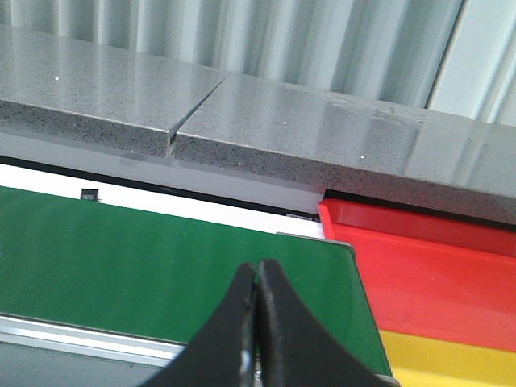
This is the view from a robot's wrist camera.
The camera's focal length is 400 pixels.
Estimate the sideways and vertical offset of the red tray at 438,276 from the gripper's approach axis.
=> 21.9 centimetres to the right, 20.8 centimetres down
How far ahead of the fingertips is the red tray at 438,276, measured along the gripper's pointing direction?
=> 32.5 centimetres
